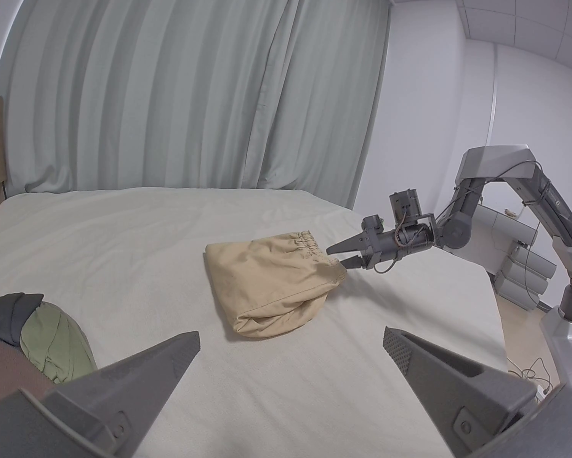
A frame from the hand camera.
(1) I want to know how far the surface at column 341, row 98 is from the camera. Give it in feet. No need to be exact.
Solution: 5
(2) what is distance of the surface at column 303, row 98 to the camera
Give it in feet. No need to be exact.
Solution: 4
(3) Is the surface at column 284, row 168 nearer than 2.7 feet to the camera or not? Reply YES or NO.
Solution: NO
